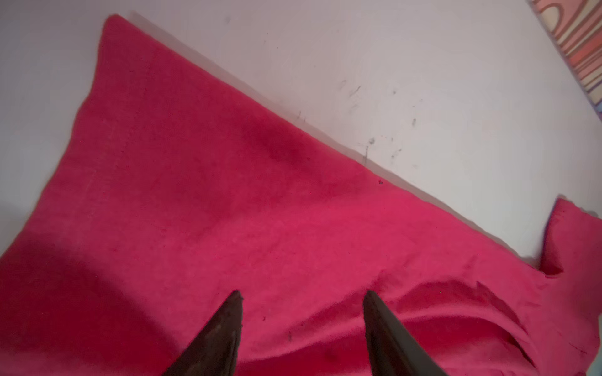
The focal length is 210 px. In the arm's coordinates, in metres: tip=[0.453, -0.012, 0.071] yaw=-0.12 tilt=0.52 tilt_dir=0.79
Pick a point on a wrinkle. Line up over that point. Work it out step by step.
Wrinkle: at (440, 293)
Spot straight below the gripper: (274, 259)
Offset right in the image ≈ 0.158 m
Offset up in the image ≈ -0.050 m
Image right, in the arm's axes = (cos(yaw), sin(yaw)) = (cos(-0.12), sin(-0.12)) = (0.993, -0.120)
Image up, in the arm's axes = (-sin(yaw), cos(yaw)) = (0.120, 0.993)
Move = offset right × image right + offset up × image up = 0.158 × (0.993, -0.120) + (-0.050) × (0.120, 0.993) = (0.151, -0.069) m
New position = tip + move = (0.453, -0.012) + (0.151, -0.069) = (0.604, -0.081) m
Distance to move = √(0.151² + (-0.069)²) = 0.166 m
Already lined up (within 0.02 m)? 0.166 ≥ 0.02, so no
